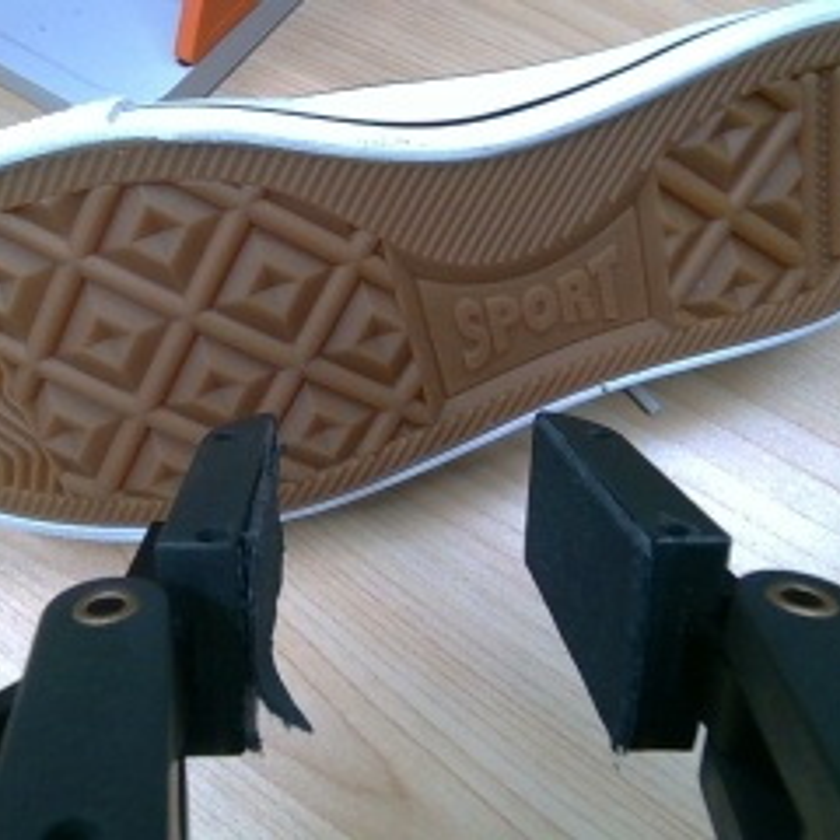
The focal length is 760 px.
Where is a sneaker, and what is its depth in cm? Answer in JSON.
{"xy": [397, 264], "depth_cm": 15.0}
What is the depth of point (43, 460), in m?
0.16
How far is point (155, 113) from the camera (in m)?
0.14
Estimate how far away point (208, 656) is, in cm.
7.4
